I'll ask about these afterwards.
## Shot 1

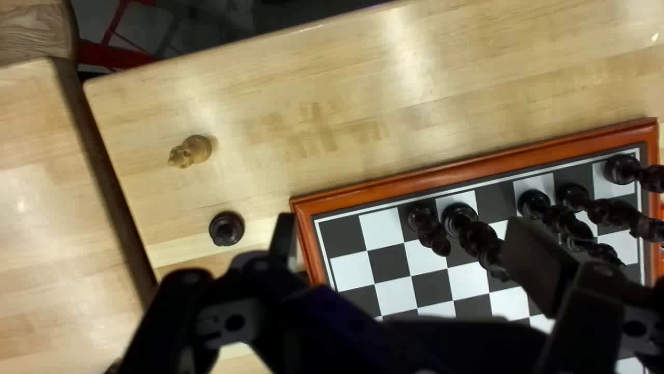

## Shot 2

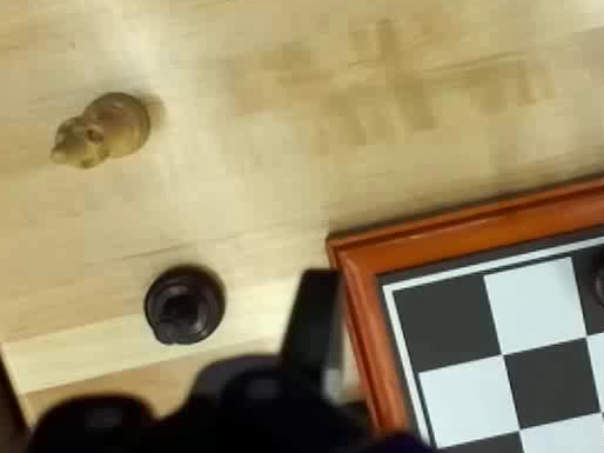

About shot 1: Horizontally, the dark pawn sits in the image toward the left.
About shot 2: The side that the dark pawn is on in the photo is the left.
